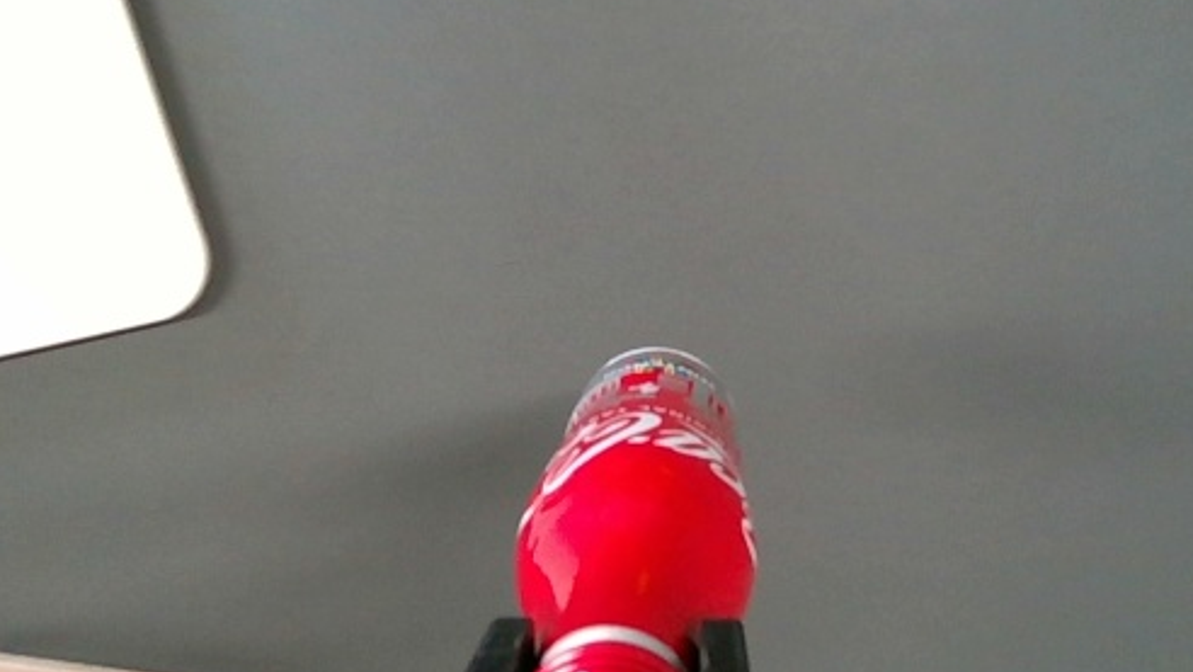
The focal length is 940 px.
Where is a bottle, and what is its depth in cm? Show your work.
Pixel: (636, 549)
Edges: (523, 610), (741, 614)
Size in pixels = sqrt((741 - 523)**2 + (614 - 610)**2) = 218 px
Actual size ~ 3.9 cm
Distance from the camera = focal length * actual size / size in pixels = 940 * 3.9 / 218 = 16.8 cm
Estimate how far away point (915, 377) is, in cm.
49.1
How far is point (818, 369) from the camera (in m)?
0.49
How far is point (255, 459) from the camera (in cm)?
49.2
